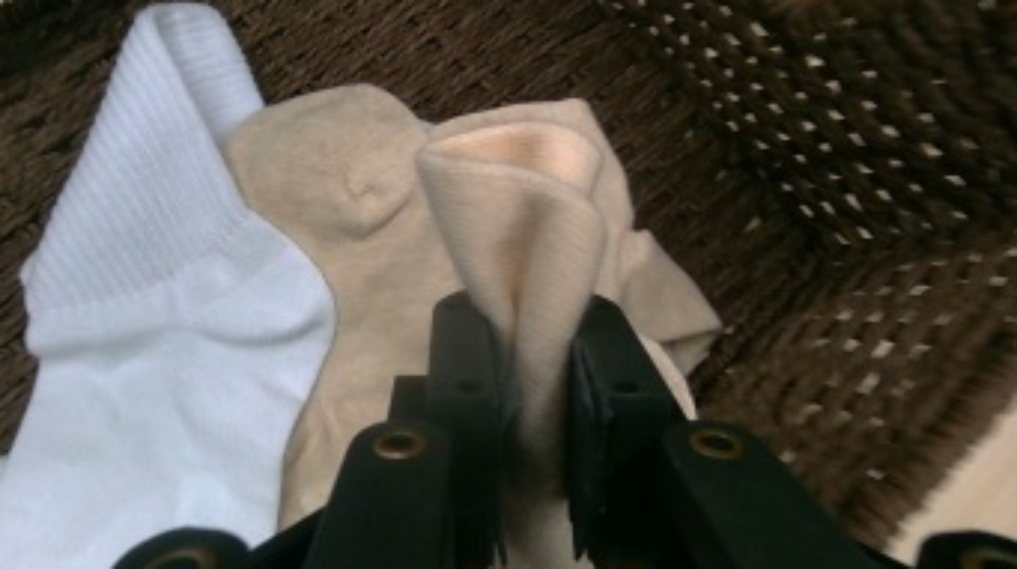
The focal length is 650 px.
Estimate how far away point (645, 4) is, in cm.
24.1
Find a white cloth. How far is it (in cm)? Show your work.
Location: (177, 293)
Edge pixels: (25, 299), (295, 411)
Size in pixels = √((295 - 25)² + (411 - 299)²) = 292 px
Actual size ≈ 8.2 cm
Distance from the camera = focal length · actual size / size in pixels = 650 · 8.2 / 292 = 18.3 cm
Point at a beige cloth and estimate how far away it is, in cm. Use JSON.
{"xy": [478, 204], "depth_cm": 8.8}
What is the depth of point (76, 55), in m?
0.21
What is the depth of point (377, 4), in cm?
23.9
